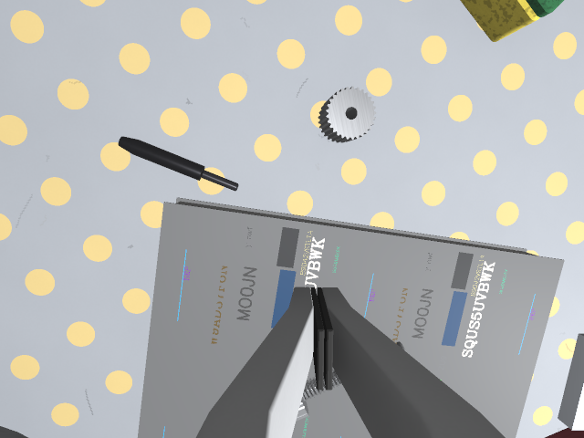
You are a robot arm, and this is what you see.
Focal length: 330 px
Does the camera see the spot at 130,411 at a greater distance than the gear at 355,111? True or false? true
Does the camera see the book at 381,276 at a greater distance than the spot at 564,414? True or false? false
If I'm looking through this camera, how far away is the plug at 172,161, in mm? 150 millimeters
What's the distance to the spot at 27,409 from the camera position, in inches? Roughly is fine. 7 inches
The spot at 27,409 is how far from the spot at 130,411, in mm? 50 millimeters
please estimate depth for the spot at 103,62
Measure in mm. 148 millimeters
